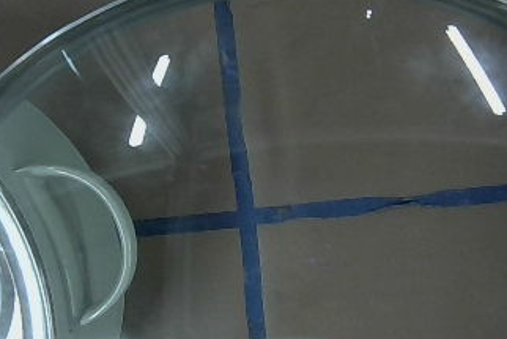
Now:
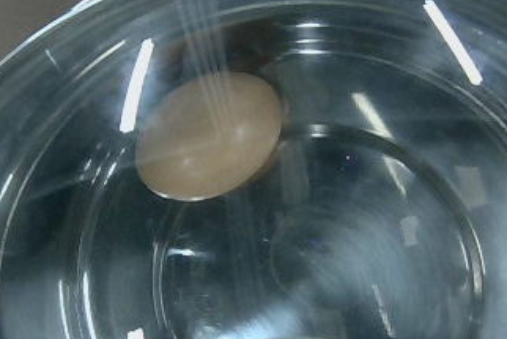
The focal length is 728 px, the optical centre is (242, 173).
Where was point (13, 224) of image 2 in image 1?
out of view
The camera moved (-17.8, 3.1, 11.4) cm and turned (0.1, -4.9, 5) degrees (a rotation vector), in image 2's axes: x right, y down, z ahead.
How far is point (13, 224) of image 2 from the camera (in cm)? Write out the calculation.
Same point in image 1: out of view, so can't triangulate
Depth by eye ≈ 24.1 cm
